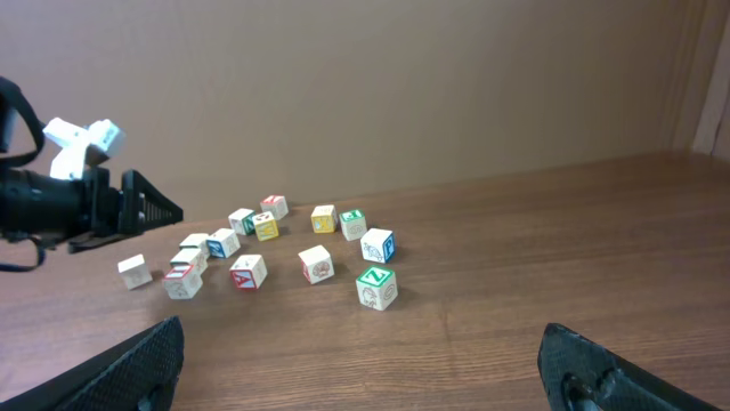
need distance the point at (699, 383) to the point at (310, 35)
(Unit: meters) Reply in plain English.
The vector from the point at (699, 383) to the point at (310, 35) has a length of 0.553 m.
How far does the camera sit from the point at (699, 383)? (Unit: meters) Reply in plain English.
From where the picture was taken, the point at (699, 383) is about 0.259 m away.
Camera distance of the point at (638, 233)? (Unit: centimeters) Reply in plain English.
The range from the camera to the point at (638, 233) is 42.3 cm.
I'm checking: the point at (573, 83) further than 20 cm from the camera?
Yes
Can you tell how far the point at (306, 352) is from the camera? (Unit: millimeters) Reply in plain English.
The estimated depth of the point at (306, 352) from the camera is 341 mm.
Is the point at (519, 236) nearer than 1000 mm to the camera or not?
Yes
